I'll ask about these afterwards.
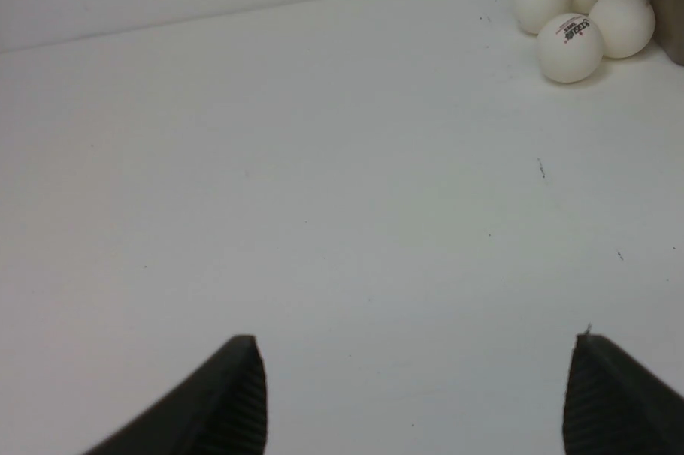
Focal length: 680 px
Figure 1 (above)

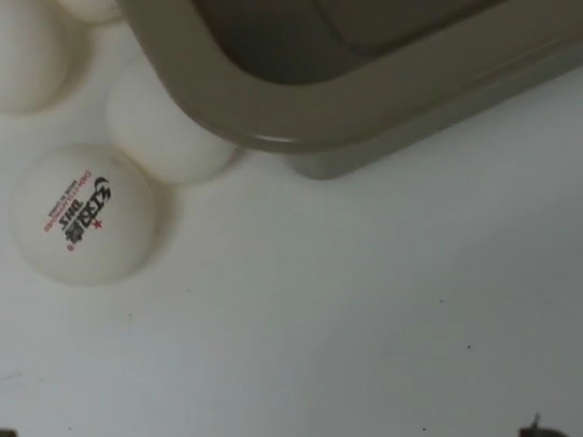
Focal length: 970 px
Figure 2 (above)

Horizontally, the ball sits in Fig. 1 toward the right.
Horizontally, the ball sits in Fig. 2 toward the left.
